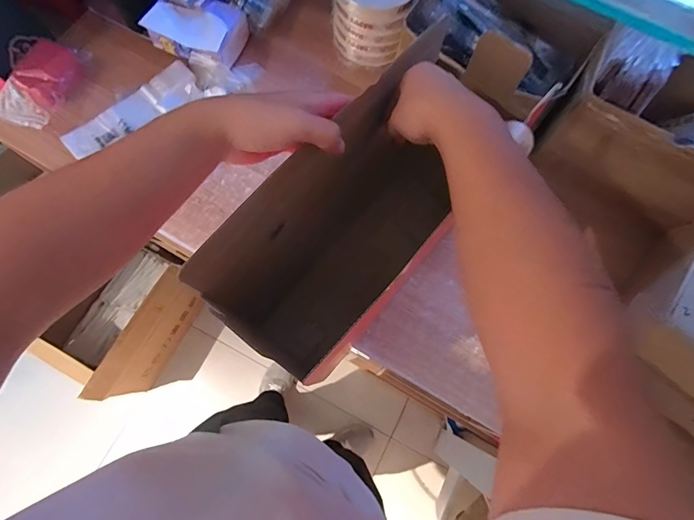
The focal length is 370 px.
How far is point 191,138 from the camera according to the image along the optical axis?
0.844 feet

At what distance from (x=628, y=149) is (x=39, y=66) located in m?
0.89

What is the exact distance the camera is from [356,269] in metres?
0.56

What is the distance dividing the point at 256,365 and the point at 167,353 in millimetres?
297

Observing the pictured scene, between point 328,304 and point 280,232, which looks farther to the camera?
point 328,304

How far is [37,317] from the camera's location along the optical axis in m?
0.24

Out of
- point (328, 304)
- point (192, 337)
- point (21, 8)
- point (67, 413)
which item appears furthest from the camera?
point (192, 337)

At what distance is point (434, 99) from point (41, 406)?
107.8cm

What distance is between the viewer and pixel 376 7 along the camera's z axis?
58.3cm

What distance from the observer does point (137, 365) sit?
3.586ft

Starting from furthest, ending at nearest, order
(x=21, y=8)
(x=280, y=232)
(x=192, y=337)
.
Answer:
(x=192, y=337)
(x=21, y=8)
(x=280, y=232)

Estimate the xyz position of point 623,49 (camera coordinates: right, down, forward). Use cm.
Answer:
(31.0, -23.7, 42.0)

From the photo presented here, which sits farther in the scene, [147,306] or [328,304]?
[147,306]

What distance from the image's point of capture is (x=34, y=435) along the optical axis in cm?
85.0

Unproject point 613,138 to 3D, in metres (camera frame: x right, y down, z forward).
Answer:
(0.357, -0.163, 0.502)

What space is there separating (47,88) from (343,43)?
49.2 cm

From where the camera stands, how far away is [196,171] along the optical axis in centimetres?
27.6

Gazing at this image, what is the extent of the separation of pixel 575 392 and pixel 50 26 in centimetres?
102.4

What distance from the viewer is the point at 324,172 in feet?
1.21

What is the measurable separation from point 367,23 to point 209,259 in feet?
1.69

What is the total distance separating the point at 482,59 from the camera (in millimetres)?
351

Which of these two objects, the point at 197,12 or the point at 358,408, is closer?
the point at 197,12

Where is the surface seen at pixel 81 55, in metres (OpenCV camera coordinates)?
(-0.446, -0.342, 0.618)
